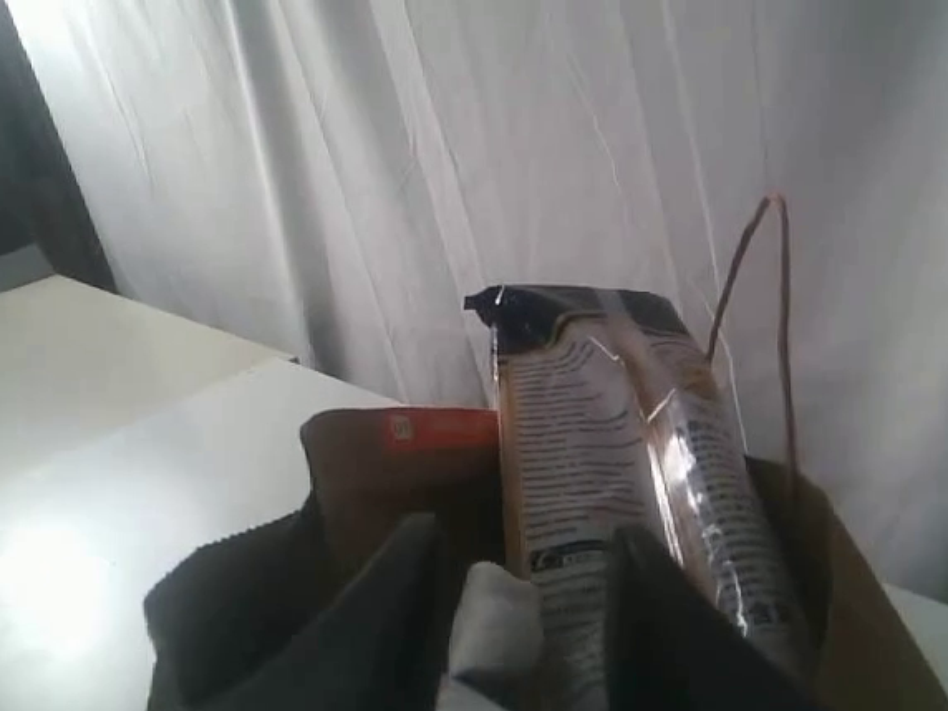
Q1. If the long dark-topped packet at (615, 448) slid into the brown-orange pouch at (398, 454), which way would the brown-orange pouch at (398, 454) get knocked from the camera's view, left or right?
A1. Left

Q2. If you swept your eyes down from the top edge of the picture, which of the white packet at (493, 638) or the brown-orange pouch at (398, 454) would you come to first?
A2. The brown-orange pouch

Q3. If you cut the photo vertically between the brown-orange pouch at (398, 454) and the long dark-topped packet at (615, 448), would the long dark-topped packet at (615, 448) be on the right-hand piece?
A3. Yes

